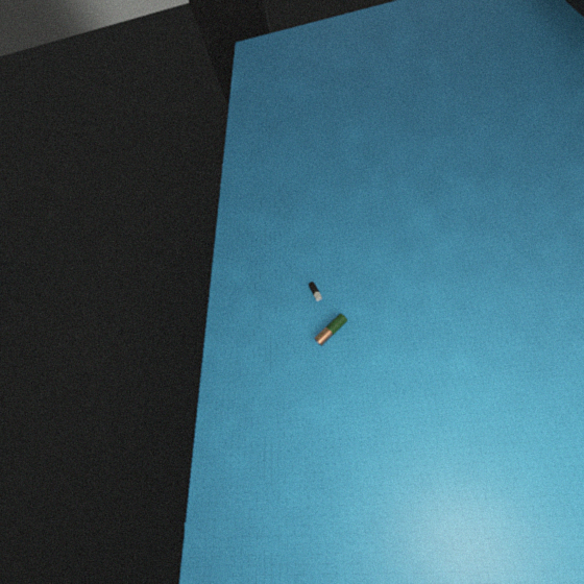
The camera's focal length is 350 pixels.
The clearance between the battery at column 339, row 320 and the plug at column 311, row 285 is 53 mm.
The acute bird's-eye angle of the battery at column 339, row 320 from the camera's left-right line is 42°.
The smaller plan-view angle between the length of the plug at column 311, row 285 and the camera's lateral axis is 68°.
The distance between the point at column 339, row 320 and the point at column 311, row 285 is 103 mm.
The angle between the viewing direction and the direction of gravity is 34°.
